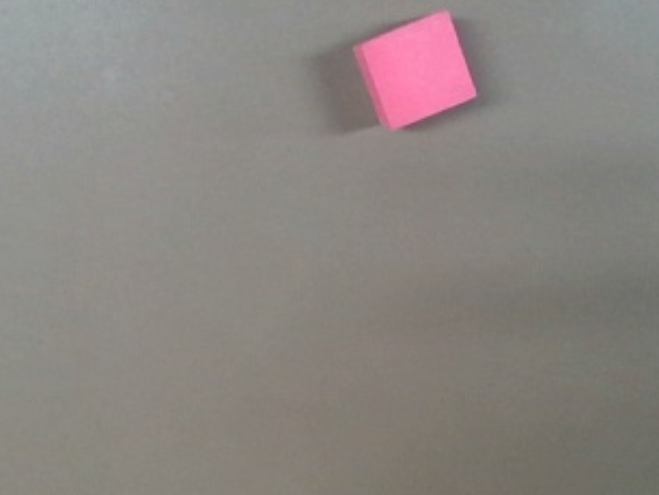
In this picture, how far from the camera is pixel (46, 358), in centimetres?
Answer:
63.7
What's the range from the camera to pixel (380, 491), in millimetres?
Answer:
674
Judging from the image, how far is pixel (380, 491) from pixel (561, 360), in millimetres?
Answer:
176
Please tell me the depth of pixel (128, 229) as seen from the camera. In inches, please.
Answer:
24.3
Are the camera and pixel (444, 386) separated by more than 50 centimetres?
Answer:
yes
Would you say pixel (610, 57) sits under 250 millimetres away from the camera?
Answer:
no
